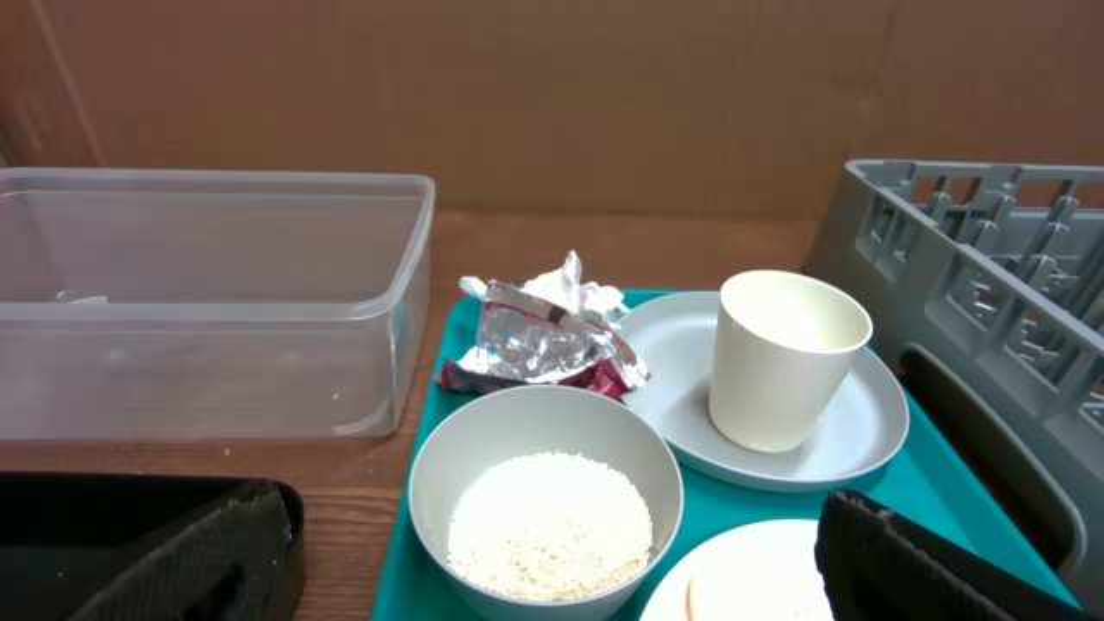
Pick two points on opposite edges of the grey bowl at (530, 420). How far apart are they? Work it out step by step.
Actual span ≈ 11.9 cm
Edges: (409, 503), (682, 503)
Span in pixels = 682 − 409 = 273 px
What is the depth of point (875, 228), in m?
0.430
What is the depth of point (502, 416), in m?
0.297
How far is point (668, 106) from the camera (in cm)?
56.4
